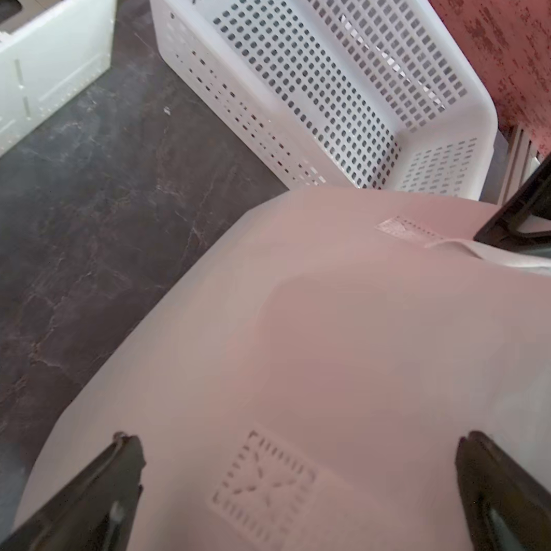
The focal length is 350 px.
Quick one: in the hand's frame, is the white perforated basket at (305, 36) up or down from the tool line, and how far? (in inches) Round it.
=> up by 5 in
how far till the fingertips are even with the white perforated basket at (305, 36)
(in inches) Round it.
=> approximately 16 in
